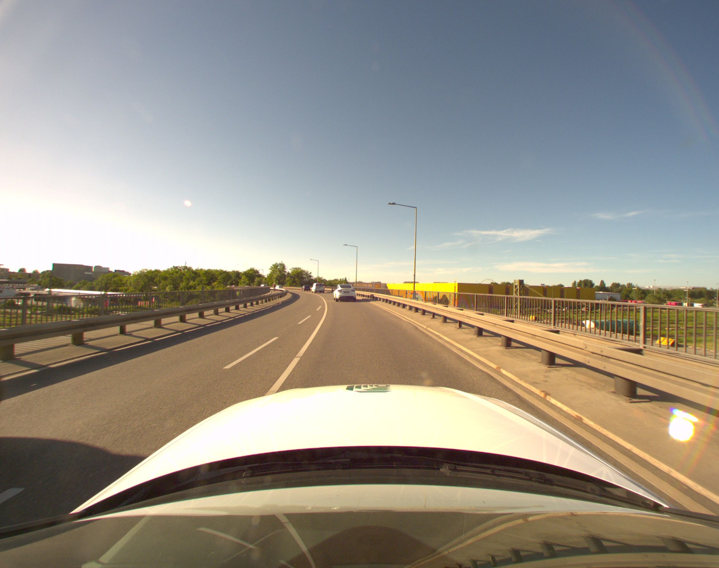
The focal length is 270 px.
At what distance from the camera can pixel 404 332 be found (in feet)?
27.3

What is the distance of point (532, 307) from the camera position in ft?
29.9

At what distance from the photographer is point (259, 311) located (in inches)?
639

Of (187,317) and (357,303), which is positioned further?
(357,303)

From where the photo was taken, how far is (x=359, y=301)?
24.7 meters

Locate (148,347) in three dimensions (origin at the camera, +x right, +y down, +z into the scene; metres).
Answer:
(-5.55, 1.66, 6.91)

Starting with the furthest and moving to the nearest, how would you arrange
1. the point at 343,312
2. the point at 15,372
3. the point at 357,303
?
the point at 357,303, the point at 343,312, the point at 15,372

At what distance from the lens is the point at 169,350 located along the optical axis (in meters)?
6.49

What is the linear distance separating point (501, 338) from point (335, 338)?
4.21 meters

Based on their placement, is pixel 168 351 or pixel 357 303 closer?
pixel 168 351

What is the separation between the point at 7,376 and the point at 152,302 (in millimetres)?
11961

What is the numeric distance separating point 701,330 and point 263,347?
8.65 m

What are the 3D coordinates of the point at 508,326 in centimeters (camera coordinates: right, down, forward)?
(290, 88, 543)

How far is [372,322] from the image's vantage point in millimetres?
10522

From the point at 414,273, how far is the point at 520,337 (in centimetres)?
1949

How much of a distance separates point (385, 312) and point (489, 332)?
761 cm

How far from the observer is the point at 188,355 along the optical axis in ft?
19.4

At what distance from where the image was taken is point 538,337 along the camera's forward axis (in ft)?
14.6

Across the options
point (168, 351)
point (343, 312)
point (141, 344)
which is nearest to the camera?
point (168, 351)

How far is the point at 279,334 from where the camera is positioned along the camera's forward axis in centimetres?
831

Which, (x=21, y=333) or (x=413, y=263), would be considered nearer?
(x=21, y=333)

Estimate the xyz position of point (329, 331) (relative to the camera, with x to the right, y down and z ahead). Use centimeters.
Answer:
(-114, 156, 874)

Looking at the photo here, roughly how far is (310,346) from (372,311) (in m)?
9.17
